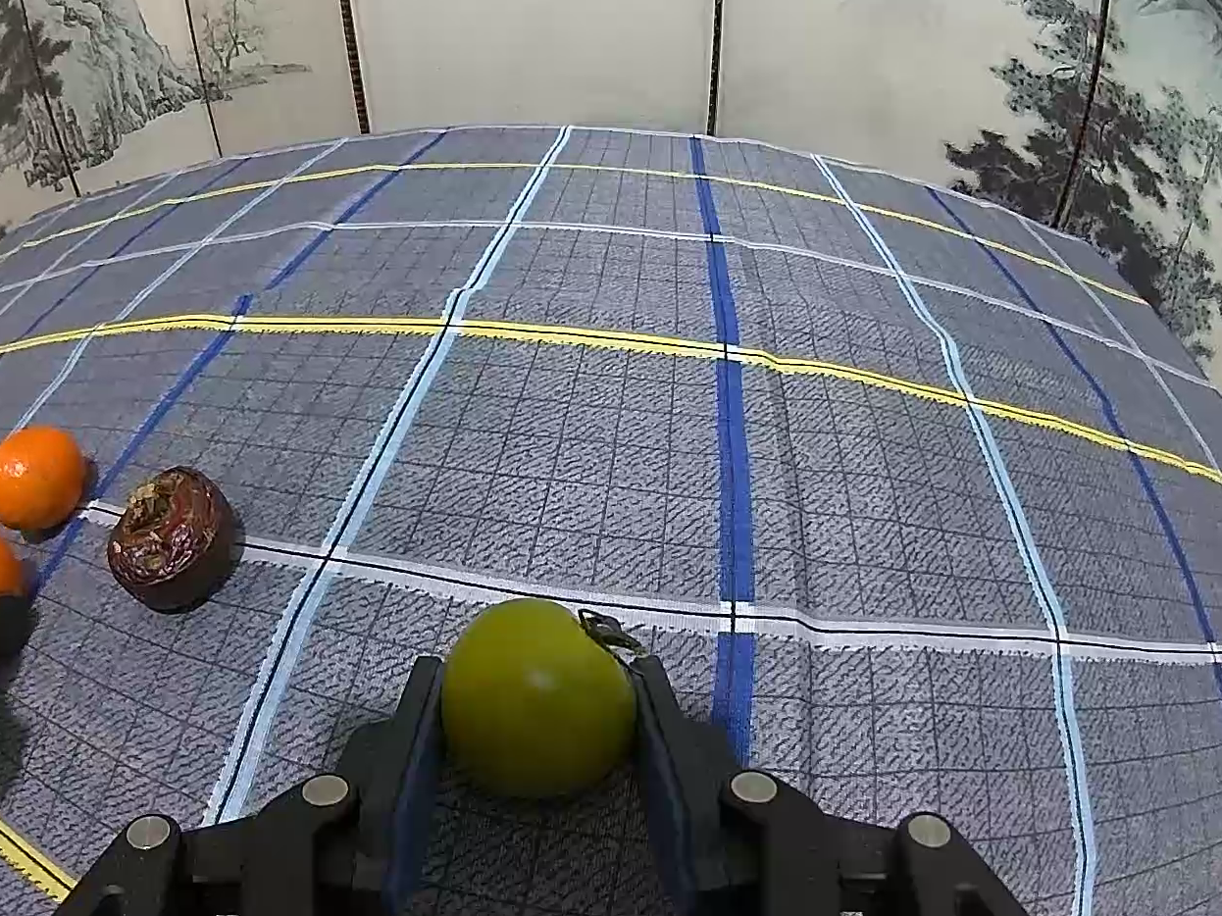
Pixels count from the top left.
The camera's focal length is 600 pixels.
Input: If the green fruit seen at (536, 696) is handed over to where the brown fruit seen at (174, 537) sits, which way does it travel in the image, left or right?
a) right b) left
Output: b
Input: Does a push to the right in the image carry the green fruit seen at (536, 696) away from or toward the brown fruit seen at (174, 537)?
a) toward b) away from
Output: b
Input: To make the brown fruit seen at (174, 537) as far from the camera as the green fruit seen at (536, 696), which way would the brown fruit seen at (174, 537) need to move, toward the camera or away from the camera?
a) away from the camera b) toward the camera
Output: b
